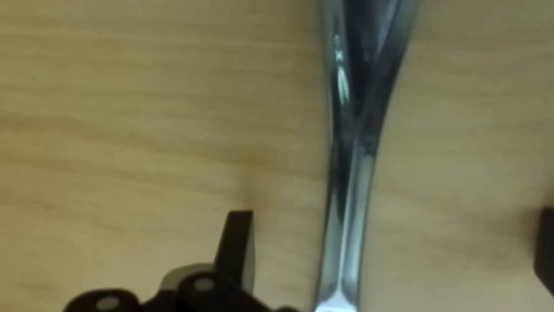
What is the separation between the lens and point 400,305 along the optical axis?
0.573 feet

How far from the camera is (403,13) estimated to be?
134 millimetres

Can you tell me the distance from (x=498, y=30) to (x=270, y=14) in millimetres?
57

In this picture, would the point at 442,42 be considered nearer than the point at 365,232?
Yes

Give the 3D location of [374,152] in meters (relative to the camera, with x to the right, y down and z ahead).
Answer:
(0.027, -0.001, 0.152)

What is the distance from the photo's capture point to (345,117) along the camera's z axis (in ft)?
0.481

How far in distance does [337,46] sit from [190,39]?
3.9cm

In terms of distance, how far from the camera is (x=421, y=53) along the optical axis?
14.0 cm

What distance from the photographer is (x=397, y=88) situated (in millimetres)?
144

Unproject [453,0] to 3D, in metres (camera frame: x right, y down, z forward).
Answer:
(0.043, -0.038, 0.133)

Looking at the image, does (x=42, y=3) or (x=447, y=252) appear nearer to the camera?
(x=42, y=3)

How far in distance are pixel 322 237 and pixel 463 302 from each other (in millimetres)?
51

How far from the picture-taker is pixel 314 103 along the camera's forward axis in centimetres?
14.8

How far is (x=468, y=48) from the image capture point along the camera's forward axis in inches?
5.43

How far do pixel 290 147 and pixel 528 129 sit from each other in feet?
0.213

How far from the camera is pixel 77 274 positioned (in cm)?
18.1

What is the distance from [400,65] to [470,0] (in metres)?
0.023

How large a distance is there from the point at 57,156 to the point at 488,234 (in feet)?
0.425

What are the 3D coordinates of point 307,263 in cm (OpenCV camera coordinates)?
(1.0, 3.4, 17.1)

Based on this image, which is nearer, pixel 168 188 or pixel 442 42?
pixel 442 42

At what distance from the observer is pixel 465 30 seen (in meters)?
0.136
